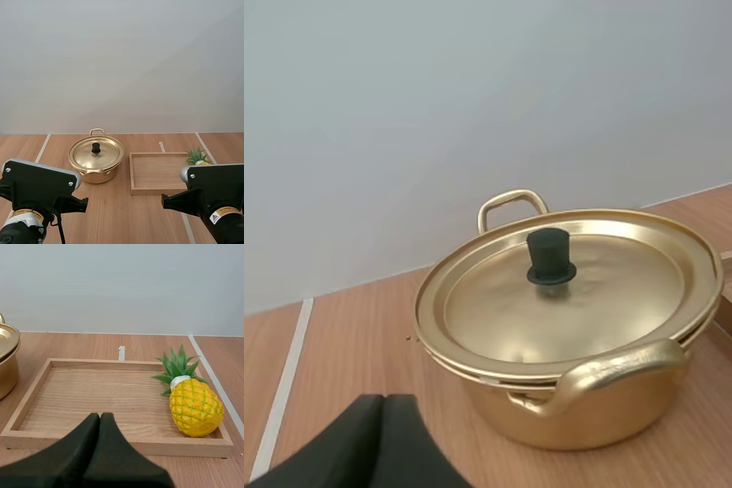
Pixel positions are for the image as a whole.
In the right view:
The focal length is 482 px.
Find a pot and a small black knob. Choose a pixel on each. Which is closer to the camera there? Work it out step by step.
Pot: at (582, 395), depth ≈ 19.1 cm
Small black knob: at (550, 257), depth ≈ 25.9 cm
Compare the depths: 19.1 < 25.9
Closer to the camera: pot
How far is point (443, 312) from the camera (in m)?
0.288
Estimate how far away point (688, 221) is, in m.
0.431
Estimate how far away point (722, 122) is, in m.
0.436
